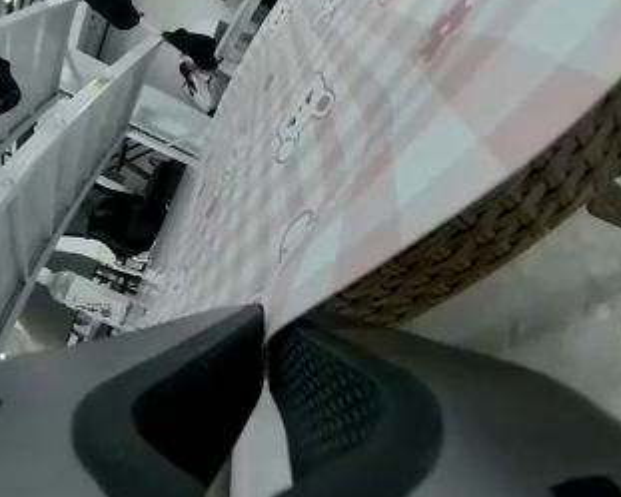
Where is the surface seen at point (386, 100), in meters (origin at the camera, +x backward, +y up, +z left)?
(-0.139, 0.073, -0.040)

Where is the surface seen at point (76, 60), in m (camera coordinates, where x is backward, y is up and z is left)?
(-0.997, 0.841, 1.131)

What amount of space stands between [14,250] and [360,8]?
2.999 ft

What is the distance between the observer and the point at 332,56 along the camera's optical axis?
0.217 meters

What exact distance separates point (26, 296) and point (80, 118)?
1.958 ft

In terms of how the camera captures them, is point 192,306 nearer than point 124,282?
Yes

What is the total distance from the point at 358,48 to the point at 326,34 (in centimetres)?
9.7

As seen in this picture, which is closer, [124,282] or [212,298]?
[212,298]

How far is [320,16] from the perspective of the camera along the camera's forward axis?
0.284m

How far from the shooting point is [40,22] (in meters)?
0.608

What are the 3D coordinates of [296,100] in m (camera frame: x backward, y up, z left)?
(-0.257, 0.136, 0.011)

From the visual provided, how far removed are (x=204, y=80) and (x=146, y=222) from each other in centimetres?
291.2

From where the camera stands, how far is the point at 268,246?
0.665 ft

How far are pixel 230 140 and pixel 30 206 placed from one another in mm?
586

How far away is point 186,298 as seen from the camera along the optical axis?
0.337m

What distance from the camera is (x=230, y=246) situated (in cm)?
27.0

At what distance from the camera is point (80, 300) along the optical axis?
0.473 meters

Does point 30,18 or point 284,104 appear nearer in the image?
point 284,104

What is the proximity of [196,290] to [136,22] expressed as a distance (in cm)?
123.1

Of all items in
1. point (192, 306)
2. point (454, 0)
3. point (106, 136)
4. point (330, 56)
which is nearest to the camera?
point (454, 0)

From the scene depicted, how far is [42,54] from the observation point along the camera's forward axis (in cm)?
75.4

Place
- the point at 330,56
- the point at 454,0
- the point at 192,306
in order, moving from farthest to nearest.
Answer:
the point at 192,306
the point at 330,56
the point at 454,0

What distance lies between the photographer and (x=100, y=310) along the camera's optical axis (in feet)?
1.617
